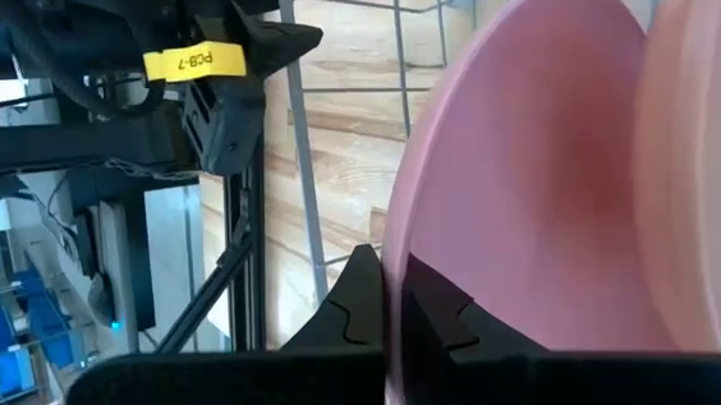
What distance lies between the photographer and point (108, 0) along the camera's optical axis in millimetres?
181

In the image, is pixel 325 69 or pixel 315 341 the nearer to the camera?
pixel 315 341

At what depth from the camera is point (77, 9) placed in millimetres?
176

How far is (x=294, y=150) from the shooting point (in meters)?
0.483

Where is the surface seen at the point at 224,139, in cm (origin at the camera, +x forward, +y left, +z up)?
(18.3, 6.1, 2.8)

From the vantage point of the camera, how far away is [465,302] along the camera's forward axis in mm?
75

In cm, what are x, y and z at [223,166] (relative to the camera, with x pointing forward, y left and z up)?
(19.5, 6.5, 1.7)

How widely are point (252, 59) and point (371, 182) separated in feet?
0.674

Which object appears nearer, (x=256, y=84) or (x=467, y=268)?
(x=467, y=268)

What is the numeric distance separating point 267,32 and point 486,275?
0.182 meters

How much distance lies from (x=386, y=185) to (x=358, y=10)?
166 millimetres

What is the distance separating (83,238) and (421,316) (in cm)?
87.3

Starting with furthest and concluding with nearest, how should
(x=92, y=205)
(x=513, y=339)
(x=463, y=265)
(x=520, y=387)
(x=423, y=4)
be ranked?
(x=92, y=205), (x=423, y=4), (x=463, y=265), (x=513, y=339), (x=520, y=387)

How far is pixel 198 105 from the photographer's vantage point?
0.590 ft

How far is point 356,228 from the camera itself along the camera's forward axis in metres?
0.437

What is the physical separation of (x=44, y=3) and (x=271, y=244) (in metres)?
0.408

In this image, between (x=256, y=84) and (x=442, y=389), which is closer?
(x=442, y=389)

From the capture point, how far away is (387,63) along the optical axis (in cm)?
37.3

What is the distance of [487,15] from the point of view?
0.305 meters

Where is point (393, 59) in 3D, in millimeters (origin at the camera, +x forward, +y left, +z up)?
(369, -29, 128)

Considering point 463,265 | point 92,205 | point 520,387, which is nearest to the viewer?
point 520,387

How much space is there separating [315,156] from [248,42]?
0.241m

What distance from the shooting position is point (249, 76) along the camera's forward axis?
18.4 centimetres
